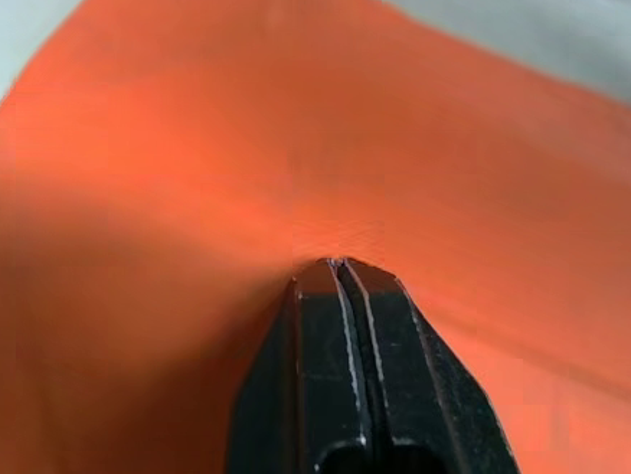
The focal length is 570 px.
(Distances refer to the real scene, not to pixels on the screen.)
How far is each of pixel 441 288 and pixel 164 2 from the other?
8.3 centimetres

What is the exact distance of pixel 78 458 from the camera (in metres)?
0.079

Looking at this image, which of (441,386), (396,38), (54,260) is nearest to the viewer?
(441,386)

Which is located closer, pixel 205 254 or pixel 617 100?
pixel 205 254

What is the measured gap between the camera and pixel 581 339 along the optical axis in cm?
10.6

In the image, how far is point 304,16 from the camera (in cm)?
12.8

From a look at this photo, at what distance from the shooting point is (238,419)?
0.062 metres

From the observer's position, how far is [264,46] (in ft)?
0.394

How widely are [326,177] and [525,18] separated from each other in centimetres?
7.4

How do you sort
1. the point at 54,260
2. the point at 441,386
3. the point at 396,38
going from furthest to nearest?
the point at 396,38, the point at 54,260, the point at 441,386

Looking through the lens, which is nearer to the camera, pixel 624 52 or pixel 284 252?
pixel 284 252

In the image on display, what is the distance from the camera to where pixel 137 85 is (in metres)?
0.111

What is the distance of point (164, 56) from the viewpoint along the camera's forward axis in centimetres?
11.5

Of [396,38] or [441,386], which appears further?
[396,38]

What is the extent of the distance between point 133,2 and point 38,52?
0.075 feet

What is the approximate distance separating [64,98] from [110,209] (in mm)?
26

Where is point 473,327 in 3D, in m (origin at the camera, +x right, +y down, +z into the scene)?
(0.028, 0.016, 0.103)

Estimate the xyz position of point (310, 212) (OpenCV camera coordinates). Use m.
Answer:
(-0.001, -0.005, 0.108)

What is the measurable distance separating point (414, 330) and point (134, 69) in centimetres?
7.8

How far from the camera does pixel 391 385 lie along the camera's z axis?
0.064m

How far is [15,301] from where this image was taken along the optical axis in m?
0.089

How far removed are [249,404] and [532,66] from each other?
11.4 centimetres

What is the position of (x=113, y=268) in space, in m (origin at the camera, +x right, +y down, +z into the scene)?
(-0.034, 0.005, 0.094)
